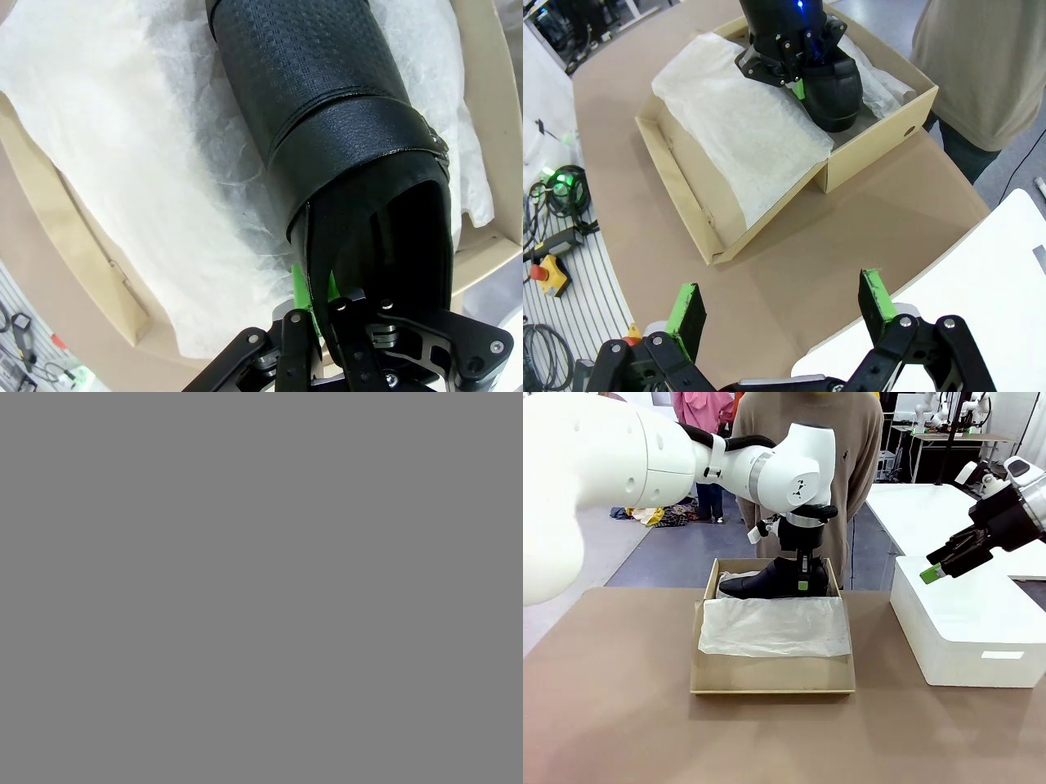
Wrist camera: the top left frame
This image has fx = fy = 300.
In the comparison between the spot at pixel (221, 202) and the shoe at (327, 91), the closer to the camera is the shoe at (327, 91).
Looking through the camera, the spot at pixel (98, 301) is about 28.5 centimeters away.
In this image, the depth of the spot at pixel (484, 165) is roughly 20.5 centimeters.
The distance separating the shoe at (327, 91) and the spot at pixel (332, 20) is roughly 3.2 centimeters.
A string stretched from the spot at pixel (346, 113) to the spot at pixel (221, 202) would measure 9.8 centimeters.
